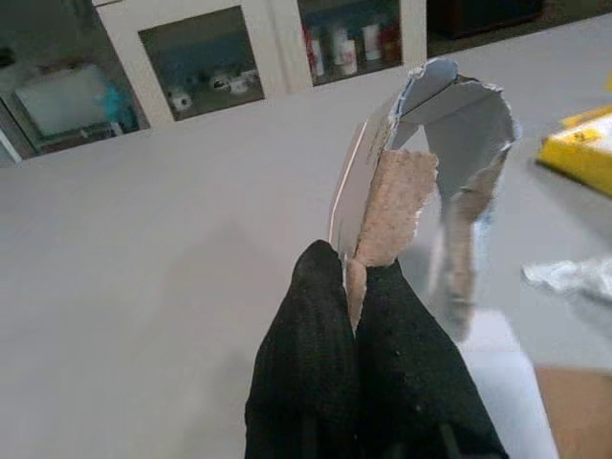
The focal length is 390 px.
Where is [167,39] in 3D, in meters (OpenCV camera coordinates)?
(-0.310, -0.429, 0.850)

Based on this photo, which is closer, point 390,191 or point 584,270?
point 390,191

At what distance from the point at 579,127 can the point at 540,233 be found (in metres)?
0.12

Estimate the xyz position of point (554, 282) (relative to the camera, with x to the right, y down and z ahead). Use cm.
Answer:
(13.1, 2.6, 20.6)

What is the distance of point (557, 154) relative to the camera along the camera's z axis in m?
0.29

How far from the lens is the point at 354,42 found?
3.159 ft

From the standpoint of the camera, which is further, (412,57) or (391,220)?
(412,57)

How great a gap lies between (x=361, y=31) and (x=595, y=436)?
1.00m

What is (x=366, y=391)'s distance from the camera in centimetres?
6.3

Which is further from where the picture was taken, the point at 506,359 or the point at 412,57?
the point at 412,57

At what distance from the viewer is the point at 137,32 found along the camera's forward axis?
819 mm

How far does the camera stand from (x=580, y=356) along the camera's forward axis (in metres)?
0.17

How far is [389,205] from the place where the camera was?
7.8 cm

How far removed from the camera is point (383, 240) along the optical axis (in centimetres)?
7.8

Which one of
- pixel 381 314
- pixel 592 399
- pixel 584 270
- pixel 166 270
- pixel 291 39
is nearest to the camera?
pixel 381 314

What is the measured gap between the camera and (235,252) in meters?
0.29

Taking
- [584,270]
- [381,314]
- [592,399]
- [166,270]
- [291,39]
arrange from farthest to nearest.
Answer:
[291,39] → [166,270] → [584,270] → [592,399] → [381,314]

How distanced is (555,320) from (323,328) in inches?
6.80

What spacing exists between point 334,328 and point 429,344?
1.6 centimetres

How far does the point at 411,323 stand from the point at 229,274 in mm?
222

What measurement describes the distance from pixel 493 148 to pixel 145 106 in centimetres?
96.9

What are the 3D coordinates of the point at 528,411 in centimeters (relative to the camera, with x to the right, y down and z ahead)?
(9.2, 7.4, 16.1)

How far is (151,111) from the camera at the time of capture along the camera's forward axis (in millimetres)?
918
